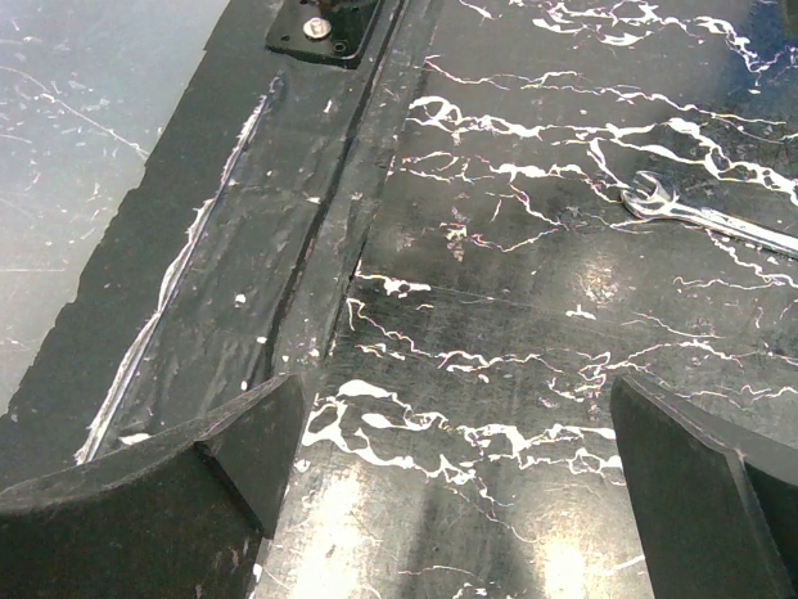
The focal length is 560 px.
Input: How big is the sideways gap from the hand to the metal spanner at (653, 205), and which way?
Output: Roughly 122 millimetres right for the metal spanner at (653, 205).
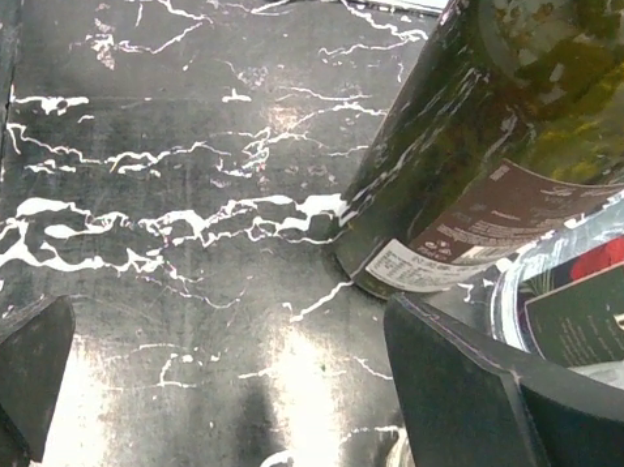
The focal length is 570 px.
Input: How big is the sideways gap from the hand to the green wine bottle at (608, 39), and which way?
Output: Roughly 80 millimetres right for the green wine bottle at (608, 39).
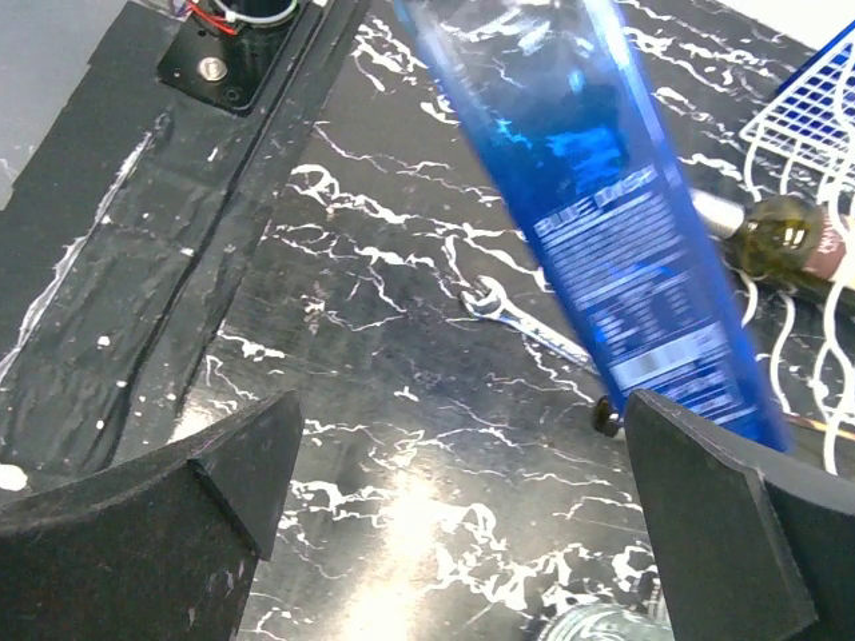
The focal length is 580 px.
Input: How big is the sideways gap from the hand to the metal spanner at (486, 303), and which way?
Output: Roughly 17 millimetres right for the metal spanner at (486, 303).
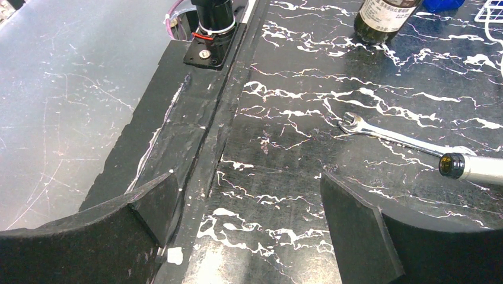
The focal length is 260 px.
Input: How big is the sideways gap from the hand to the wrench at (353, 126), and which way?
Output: Roughly 144 millimetres right for the wrench at (353, 126).
